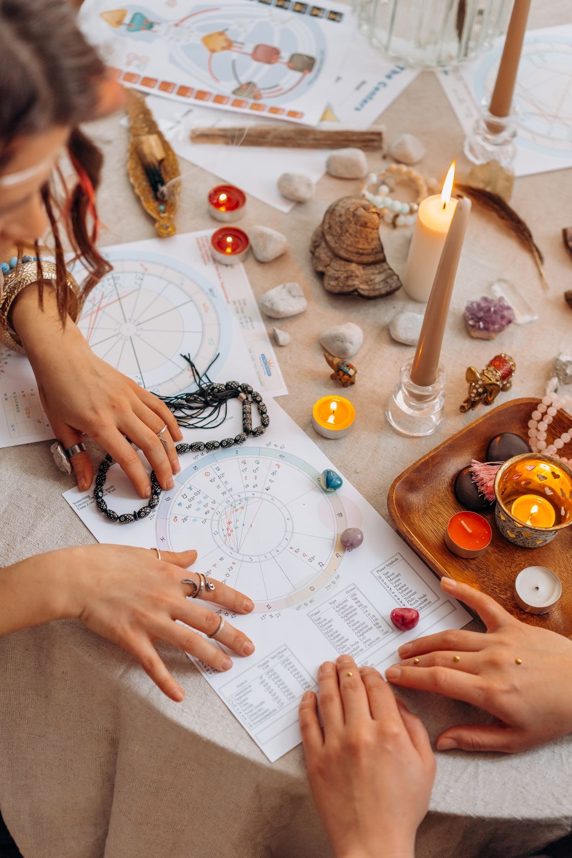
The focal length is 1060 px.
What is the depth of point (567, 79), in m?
1.092
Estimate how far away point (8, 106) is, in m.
0.625
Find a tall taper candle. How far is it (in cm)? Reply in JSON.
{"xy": [439, 301], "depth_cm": 76.5}
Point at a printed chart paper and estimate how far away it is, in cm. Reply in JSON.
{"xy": [283, 565], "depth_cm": 79.8}
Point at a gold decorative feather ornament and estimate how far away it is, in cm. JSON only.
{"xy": [151, 165], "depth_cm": 98.3}
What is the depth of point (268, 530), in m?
0.811
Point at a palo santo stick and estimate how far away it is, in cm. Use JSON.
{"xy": [290, 137], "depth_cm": 102.8}
